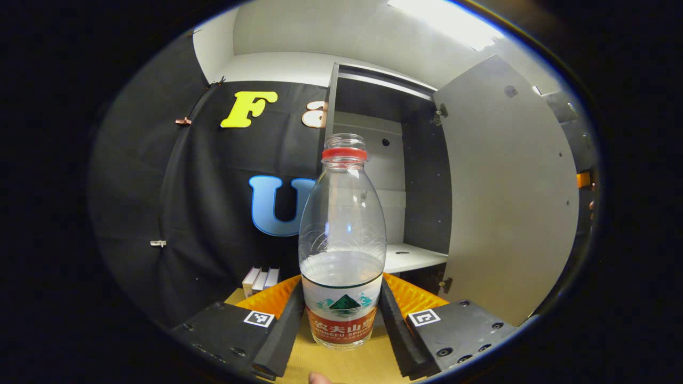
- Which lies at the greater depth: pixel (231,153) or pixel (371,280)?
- Pixel (231,153)
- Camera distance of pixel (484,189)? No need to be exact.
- 11 in
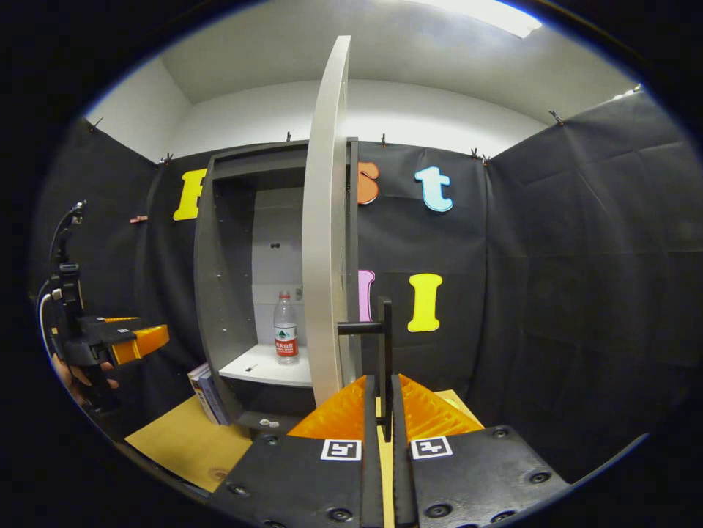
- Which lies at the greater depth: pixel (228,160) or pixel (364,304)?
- Pixel (364,304)
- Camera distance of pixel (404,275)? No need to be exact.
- 38 in
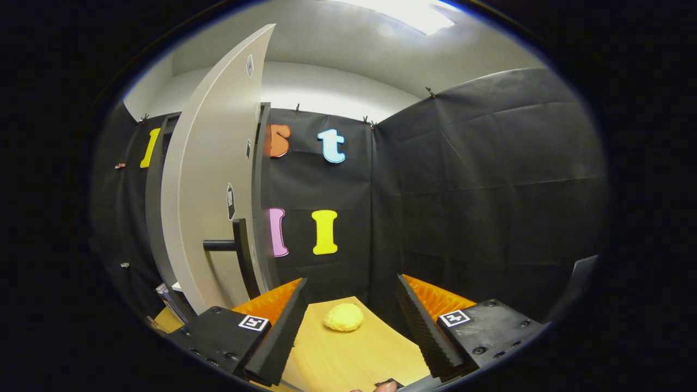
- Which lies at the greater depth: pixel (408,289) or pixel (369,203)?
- Pixel (369,203)
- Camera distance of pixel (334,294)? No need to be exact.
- 37 in
